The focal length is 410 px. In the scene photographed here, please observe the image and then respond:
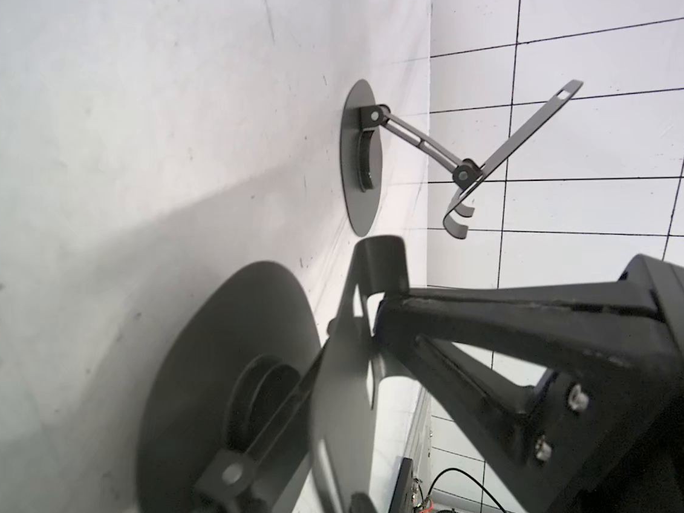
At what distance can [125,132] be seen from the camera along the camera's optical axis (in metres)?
0.08

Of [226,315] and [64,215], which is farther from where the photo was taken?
[226,315]

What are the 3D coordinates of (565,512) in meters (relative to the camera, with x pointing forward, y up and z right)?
(0.129, -0.073, 0.067)

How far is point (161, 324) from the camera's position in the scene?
3.73 inches

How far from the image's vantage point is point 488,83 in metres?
0.51

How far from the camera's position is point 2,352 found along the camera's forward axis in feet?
0.20

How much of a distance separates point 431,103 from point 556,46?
133mm

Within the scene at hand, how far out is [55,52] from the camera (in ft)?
0.23

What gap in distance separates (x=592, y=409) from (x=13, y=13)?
152mm

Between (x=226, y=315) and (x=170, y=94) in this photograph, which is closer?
(x=170, y=94)

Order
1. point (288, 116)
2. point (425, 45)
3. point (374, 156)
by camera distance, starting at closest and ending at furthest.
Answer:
point (288, 116) < point (374, 156) < point (425, 45)

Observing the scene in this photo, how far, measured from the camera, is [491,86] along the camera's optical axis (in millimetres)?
510

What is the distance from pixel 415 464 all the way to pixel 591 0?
1.733 ft

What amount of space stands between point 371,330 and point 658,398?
81 millimetres

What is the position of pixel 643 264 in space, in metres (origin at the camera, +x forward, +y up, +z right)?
(0.156, -0.003, 0.103)

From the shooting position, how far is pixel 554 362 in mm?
124

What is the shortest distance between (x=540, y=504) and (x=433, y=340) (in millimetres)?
56

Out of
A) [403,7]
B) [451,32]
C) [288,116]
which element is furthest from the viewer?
[451,32]

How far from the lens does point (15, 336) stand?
6.2 centimetres

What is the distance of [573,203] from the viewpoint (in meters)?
0.52

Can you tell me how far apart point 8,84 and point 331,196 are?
15.6 cm

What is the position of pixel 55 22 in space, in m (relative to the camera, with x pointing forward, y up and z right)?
(0.068, 0.039, -0.051)

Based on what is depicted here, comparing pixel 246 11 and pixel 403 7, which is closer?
pixel 246 11
